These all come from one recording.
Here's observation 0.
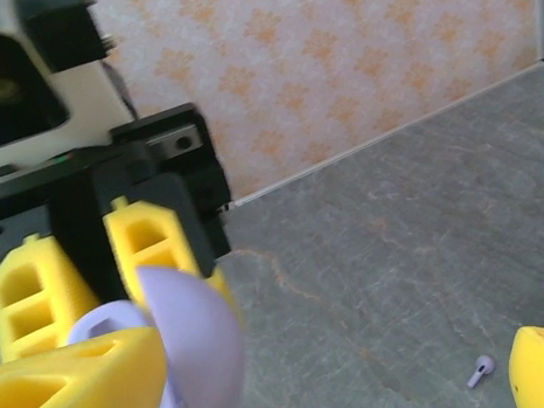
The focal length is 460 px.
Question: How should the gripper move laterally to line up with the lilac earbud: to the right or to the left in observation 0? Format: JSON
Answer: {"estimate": "right"}

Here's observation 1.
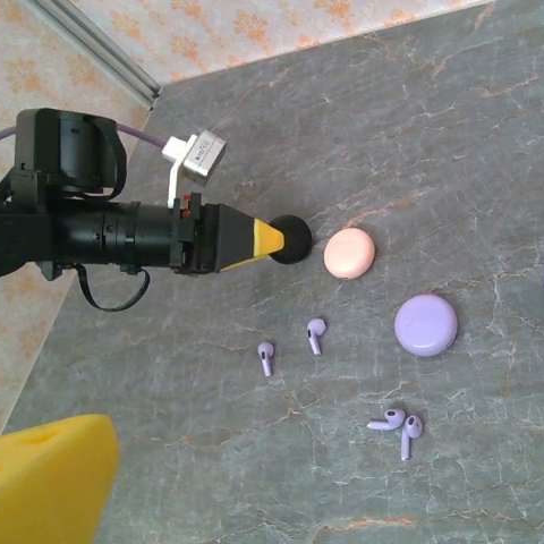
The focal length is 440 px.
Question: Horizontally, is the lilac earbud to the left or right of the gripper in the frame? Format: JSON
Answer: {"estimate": "right"}

